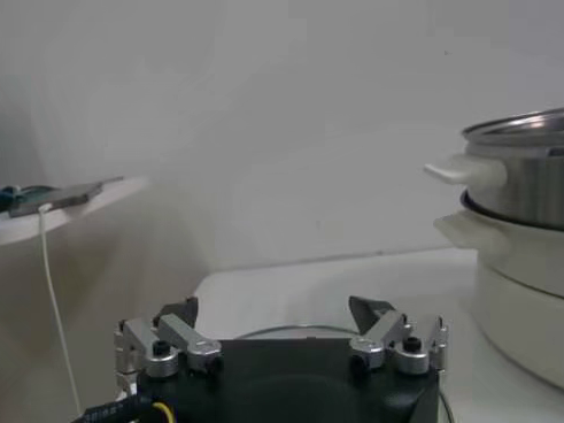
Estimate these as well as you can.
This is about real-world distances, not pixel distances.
Input: how far point (x=272, y=276) from point (x=191, y=61)
Output: about 16.1in
Input: how far is point (x=169, y=100) from point (x=192, y=107) in real life
Output: about 1.8in
Input: camera to point (x=272, y=276) distance pls
Output: about 26.4in
Input: In this picture, how far from the camera is point (x=362, y=36)?
Output: about 24.8in
Input: Give me the direct distance from point (x=71, y=30) to point (x=171, y=77).
Output: about 8.4in
Input: How far does the camera sit from point (x=171, y=77)?
Output: about 26.6in
